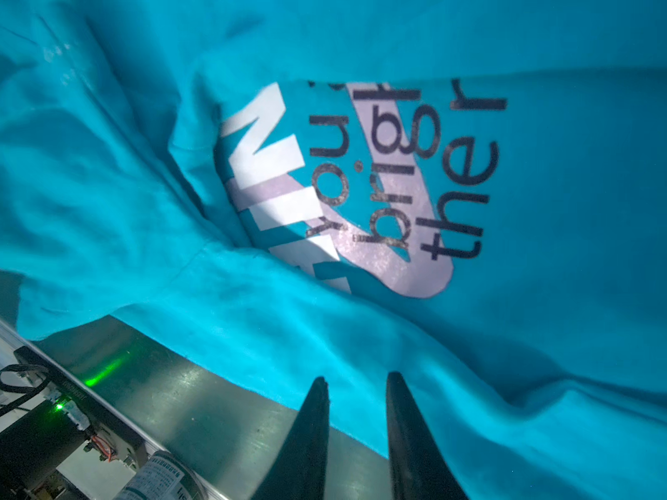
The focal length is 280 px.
Input: How much depth separates the surface at x=160, y=88 from the surface at x=48, y=210?
Output: 2.5 cm
Input: What's the camera depth reading for the surface at x=139, y=21?
Output: 8.9 cm
Input: The surface at x=203, y=466 — depth?
Output: 27.3 cm
Input: Estimate the distance from the camera to the surface at x=596, y=438.
Output: 8.5 cm
Input: How far back from the lens is the surface at x=585, y=346?
Output: 7.9 cm
Input: Distance of the surface at x=633, y=161 from the lens?
Output: 5.7 cm
Input: What is the Euclidean distance between the surface at x=203, y=466 and the surface at x=585, y=346?
Output: 31.4 cm
